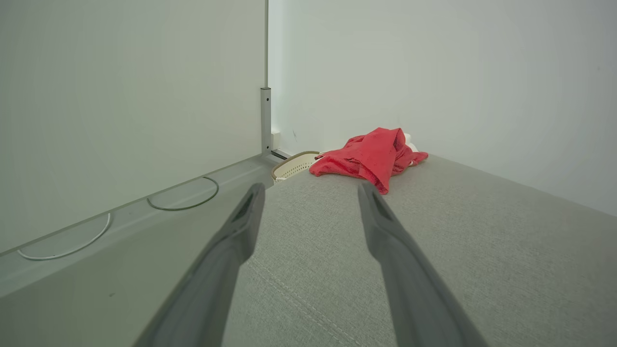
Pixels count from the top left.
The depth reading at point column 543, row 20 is 0.506 m.
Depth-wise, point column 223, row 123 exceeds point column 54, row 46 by 0.418 m.
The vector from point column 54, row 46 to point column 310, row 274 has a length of 0.743 m.
